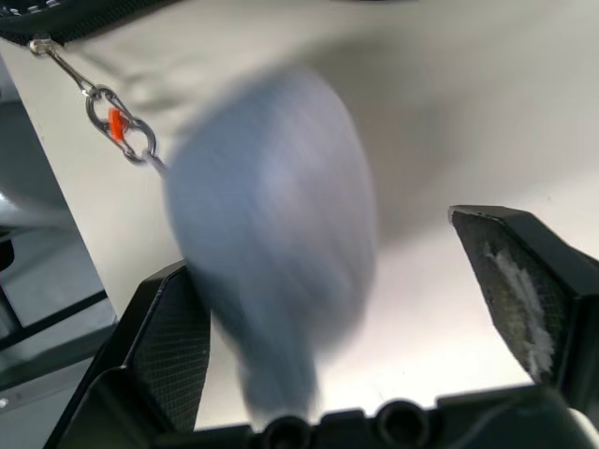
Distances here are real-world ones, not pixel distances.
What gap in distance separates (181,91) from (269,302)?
0.10m

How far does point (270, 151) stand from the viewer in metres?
0.08

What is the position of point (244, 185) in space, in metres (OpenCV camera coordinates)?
(-0.010, -0.008, 0.078)

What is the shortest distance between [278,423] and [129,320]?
3.3 centimetres

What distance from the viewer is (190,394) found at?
0.08 metres

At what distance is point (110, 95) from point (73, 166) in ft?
0.10

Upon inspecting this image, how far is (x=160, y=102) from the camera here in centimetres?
14.2

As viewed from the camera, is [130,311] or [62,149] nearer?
[130,311]

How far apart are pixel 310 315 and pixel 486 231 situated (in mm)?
44

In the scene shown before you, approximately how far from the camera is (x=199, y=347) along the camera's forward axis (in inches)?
3.14

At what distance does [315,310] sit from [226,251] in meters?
0.02

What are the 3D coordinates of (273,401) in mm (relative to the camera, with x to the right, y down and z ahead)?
(-4, 39, 80)

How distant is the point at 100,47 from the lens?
0.14m

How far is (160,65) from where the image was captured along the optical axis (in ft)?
0.46

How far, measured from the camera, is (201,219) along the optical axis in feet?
0.26

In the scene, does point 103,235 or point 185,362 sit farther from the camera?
point 103,235

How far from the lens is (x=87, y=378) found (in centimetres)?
6.0

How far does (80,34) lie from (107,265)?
88mm

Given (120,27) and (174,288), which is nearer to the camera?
(174,288)

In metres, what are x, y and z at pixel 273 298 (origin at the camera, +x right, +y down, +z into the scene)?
(-0.004, 0.016, 0.077)

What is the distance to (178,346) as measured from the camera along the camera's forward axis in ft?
0.25
